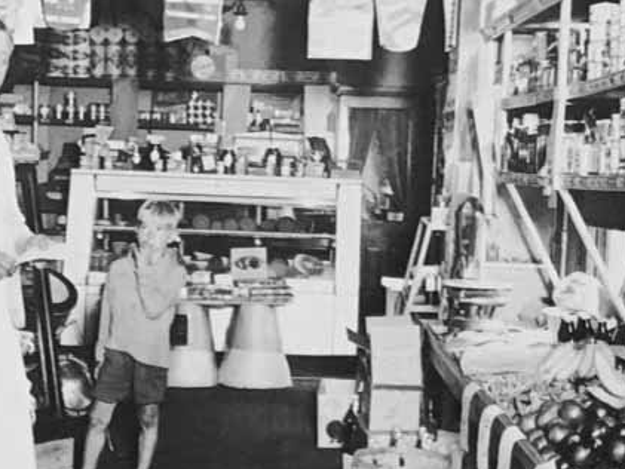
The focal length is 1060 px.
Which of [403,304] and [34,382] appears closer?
[34,382]

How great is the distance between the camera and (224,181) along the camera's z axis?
27.2 feet

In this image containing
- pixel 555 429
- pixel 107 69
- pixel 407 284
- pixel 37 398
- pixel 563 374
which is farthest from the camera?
pixel 107 69

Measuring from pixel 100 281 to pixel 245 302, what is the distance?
1.13 metres

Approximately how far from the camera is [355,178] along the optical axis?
27.5ft

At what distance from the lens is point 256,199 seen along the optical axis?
8.31m

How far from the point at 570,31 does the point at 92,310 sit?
4333mm

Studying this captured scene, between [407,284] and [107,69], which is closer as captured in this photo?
[407,284]

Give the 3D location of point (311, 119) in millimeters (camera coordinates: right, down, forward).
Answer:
(-28, -1187, 11003)

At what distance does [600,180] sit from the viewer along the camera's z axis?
13.5ft

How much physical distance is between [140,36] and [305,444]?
5.31m

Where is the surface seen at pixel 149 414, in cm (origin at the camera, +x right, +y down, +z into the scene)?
(-79, 87, 502)

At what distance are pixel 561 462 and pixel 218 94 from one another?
8.16 metres

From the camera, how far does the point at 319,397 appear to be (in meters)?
6.10

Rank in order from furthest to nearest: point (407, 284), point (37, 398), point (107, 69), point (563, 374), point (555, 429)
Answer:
point (107, 69), point (407, 284), point (37, 398), point (563, 374), point (555, 429)

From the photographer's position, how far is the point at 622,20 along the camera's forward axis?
13.1ft

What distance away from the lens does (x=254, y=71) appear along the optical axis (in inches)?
403

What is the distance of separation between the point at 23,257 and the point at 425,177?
7713mm

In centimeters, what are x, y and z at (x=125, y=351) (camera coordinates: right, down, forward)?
(-91, 56, 504)

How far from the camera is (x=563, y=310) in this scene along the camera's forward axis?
484 cm

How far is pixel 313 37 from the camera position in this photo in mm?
6349

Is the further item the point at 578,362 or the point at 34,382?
the point at 34,382

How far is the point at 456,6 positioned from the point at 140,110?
4.83 meters
